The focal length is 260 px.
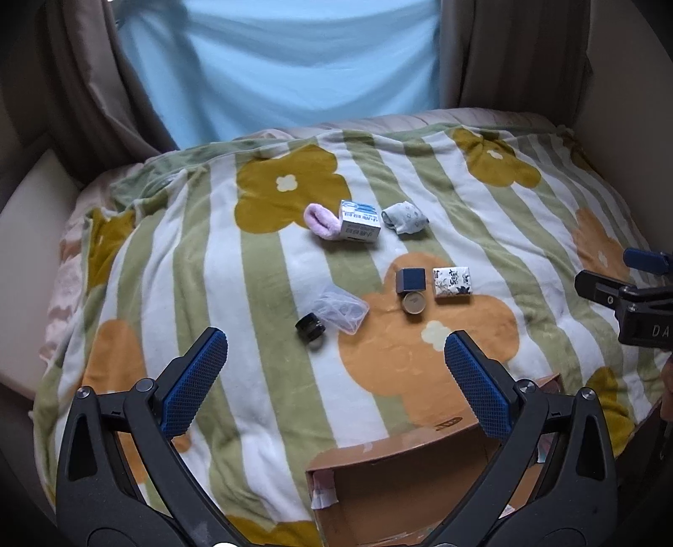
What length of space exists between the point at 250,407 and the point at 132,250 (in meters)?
0.362

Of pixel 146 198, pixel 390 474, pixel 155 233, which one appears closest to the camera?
pixel 390 474

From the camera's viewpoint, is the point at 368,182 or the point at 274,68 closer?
the point at 368,182

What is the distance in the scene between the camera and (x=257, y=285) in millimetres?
394

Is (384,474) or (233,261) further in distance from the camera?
(233,261)

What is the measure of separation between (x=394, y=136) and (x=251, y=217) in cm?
43.8

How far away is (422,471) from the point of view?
9.47 inches

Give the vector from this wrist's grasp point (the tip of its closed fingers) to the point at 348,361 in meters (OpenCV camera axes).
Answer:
(0.015, 0.112, 0.219)

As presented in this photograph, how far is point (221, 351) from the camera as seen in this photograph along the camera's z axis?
99mm

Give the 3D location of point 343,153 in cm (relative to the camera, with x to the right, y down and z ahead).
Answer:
(1.3, -25.0, 58.8)

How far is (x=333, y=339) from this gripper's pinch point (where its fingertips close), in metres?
0.257

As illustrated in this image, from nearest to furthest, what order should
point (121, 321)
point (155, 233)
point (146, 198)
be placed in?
point (121, 321) → point (155, 233) → point (146, 198)

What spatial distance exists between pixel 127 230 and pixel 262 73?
2.152ft

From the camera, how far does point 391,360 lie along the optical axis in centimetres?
33.9

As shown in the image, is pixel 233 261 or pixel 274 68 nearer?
pixel 233 261

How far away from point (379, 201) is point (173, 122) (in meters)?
0.818

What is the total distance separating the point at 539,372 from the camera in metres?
0.281

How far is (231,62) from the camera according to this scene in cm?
62.7

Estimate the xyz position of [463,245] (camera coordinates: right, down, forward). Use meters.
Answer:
(0.230, -0.023, 0.436)

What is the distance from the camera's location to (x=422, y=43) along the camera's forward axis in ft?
2.242

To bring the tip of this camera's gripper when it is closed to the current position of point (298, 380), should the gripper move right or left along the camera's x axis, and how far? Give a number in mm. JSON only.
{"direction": "left", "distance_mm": 55}

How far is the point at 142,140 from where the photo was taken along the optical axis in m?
0.569

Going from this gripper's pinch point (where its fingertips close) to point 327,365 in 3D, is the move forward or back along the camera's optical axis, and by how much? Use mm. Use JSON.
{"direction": "forward", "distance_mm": 217}

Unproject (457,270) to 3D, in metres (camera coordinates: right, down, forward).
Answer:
(0.193, 0.021, 0.387)

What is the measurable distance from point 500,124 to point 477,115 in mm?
89

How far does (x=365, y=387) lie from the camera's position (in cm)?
32.1

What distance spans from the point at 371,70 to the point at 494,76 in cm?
47.0
